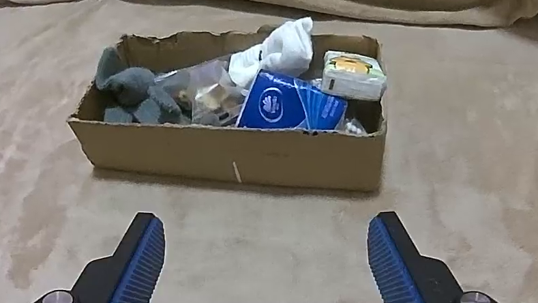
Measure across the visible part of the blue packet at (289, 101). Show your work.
Physical size ≈ 7.5 cm
Edges: (246, 98), (345, 107)
Size in pixels = √((345 - 246)² + (107 - 98)²) = 99 px
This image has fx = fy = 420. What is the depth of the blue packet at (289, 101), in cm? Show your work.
Depth = focal length · physical size / size in pixels = 420 · 7.5 / 99 = 31.8 cm
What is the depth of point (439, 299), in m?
0.079
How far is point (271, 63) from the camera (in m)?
0.341
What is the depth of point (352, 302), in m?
0.263
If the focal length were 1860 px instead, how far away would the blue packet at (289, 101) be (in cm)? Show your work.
Depth = focal length · physical size / size in pixels = 1860 · 7.5 / 99 = 140.9 cm
